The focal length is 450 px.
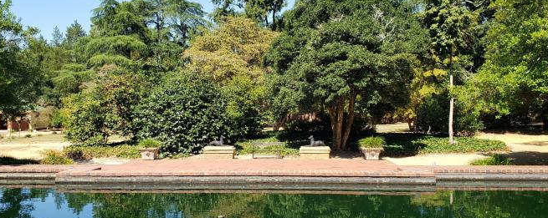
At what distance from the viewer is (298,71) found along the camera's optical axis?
56.8 feet

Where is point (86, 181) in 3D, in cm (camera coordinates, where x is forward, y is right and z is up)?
(1267, -535, -208)

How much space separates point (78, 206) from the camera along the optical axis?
35.1 ft

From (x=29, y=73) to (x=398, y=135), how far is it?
1740 centimetres

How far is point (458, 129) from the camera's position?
79.6 feet

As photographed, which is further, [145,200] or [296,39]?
[296,39]

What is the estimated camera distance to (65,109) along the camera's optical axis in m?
20.1

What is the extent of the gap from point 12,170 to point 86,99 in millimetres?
6776

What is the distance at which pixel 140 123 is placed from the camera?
20.2 m

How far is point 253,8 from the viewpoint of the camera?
43622 millimetres

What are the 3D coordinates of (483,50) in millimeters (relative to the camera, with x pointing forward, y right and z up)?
(34005, 15873, 4430)

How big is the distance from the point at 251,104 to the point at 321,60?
25.3 ft

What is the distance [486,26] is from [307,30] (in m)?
18.8

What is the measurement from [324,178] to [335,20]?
27.2 feet

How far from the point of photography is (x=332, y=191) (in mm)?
12073

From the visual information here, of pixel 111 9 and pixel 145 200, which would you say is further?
pixel 111 9

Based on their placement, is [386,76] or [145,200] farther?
[386,76]

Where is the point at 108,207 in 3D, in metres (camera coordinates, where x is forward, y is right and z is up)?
(10.61, -3.95, -2.36)

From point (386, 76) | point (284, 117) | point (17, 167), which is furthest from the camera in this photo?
point (284, 117)

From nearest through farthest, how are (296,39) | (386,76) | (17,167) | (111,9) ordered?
(17,167)
(386,76)
(296,39)
(111,9)

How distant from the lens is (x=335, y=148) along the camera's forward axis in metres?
19.8

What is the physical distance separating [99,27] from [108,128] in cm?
2724

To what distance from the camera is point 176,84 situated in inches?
777
